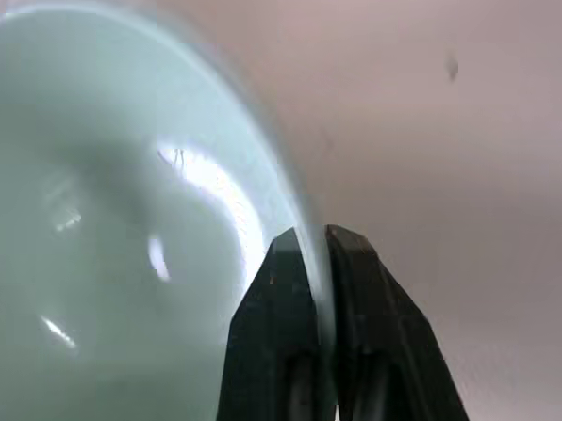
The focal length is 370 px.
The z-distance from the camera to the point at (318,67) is 13.4 centimetres.
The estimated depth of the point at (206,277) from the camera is 12.2 centimetres.
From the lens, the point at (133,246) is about 13.1 centimetres away.
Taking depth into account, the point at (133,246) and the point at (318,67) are 9.2 centimetres apart.
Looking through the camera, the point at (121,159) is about 12.8 centimetres away.
